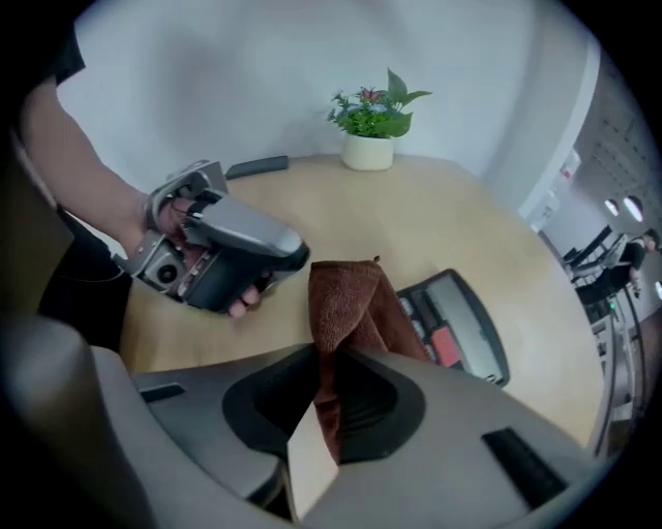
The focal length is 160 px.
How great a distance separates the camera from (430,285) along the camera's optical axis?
12.6cm

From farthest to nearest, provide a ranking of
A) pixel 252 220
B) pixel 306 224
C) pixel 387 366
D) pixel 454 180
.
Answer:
1. pixel 454 180
2. pixel 306 224
3. pixel 252 220
4. pixel 387 366

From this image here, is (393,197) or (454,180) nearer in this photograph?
(393,197)

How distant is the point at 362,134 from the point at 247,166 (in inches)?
11.30

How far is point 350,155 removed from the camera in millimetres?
317

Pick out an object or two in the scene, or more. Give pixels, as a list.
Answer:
- brown cloth (347,301)

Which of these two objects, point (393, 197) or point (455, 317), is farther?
point (393, 197)

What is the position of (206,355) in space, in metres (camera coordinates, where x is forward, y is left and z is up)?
(0.119, 0.126, -0.095)

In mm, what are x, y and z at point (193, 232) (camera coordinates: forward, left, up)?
(108, 118, 26)

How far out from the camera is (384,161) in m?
0.32

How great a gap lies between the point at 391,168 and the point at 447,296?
36.5 cm

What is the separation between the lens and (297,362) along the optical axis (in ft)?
0.25

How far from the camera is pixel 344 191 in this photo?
27.5cm

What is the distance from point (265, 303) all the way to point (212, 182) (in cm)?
13.6

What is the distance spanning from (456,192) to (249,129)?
0.54 meters

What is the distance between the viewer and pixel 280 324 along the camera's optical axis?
0.466 feet

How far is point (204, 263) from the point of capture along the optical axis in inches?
4.79

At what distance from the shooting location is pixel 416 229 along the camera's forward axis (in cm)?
22.0
